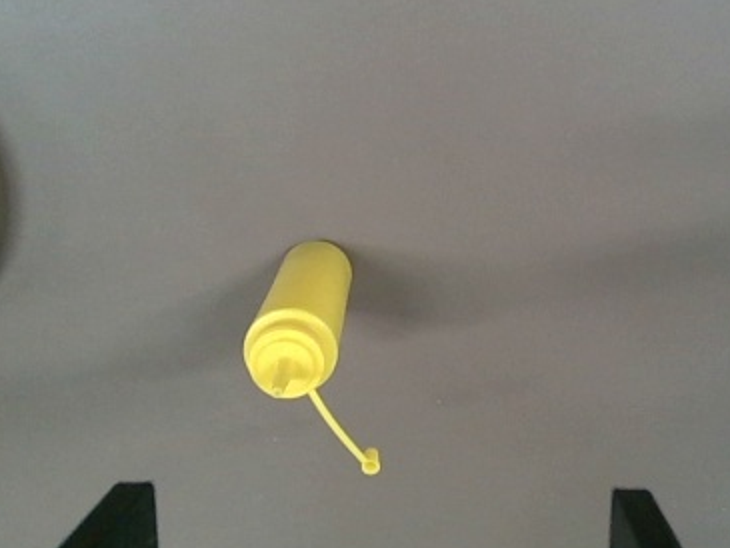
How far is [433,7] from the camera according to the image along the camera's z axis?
1.552ft

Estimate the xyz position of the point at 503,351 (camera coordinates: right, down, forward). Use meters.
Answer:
(0.098, 0.054, 0.544)

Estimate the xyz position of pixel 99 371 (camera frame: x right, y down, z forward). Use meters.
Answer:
(-0.183, 0.067, 0.563)

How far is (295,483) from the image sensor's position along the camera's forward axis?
23.11 inches

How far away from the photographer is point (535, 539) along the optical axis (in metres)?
0.595

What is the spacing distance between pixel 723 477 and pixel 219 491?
37.8 cm

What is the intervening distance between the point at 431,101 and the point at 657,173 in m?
0.159

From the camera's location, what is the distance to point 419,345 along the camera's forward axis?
0.546 metres

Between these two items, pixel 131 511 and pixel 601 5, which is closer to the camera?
pixel 131 511

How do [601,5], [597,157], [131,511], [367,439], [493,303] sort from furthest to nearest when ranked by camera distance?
[367,439] → [493,303] → [597,157] → [601,5] → [131,511]

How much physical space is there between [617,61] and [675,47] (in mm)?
39

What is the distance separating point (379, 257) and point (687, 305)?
8.64 inches

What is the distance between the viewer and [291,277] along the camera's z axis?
46.4 centimetres

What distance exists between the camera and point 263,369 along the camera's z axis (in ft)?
1.335

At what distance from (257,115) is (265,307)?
0.137 meters

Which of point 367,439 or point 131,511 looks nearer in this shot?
point 131,511

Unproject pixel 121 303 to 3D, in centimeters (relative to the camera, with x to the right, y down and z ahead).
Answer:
(-16.4, 1.9, 54.6)

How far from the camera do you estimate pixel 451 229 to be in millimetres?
518

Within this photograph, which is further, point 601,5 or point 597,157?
point 597,157

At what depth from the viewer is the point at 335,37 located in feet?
1.581

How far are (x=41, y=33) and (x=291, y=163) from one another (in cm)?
17.2

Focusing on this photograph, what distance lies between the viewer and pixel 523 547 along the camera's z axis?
598mm

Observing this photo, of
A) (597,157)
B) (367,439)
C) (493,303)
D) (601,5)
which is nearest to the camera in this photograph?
(601,5)
